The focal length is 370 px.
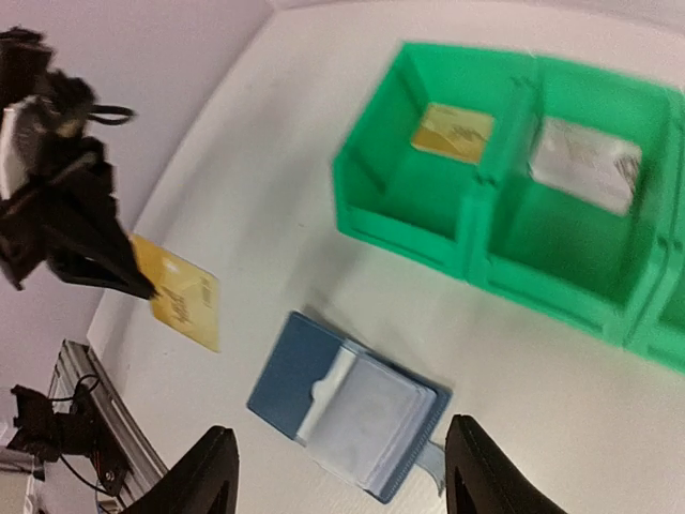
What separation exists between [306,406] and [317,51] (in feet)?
1.52

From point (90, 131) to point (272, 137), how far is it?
0.30 meters

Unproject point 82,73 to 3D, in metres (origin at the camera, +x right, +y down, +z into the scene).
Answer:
(-0.378, -0.276, 0.415)

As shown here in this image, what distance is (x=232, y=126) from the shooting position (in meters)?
0.51

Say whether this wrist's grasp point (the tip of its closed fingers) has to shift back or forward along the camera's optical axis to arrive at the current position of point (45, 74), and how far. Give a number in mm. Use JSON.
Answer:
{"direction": "forward", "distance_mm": 18}

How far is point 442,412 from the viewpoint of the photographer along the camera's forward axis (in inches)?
9.84

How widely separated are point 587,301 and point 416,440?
15.5cm

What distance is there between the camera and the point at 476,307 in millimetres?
267

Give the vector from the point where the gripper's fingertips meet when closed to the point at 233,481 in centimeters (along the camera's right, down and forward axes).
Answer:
(-2.8, 1.1, -0.5)

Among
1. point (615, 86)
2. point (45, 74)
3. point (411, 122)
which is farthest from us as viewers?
point (411, 122)

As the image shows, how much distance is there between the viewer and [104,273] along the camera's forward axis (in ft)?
0.66

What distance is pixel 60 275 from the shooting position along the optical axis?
0.641 ft

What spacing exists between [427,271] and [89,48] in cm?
56.1

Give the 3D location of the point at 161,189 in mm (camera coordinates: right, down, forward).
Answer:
(-288, -114, 557)

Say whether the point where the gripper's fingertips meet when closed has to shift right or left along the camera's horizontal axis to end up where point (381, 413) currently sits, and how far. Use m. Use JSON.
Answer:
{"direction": "right", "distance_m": 0.037}

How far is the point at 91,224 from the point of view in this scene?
18.1 cm

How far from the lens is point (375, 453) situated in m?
0.26

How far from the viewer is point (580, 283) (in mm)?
230

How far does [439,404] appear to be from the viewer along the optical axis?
0.824 feet

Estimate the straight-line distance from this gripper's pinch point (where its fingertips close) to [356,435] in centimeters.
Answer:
19.6

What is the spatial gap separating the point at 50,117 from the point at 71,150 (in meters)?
0.07

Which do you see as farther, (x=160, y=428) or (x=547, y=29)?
(x=160, y=428)

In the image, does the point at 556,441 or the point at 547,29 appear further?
the point at 547,29

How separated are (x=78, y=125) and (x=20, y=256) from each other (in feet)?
0.28

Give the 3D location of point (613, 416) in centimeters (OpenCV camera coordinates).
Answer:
(19.4, 11.0, 18.9)

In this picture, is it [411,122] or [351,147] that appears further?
[411,122]

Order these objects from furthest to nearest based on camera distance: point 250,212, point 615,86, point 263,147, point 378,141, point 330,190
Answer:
point 263,147 > point 250,212 > point 330,190 > point 378,141 > point 615,86
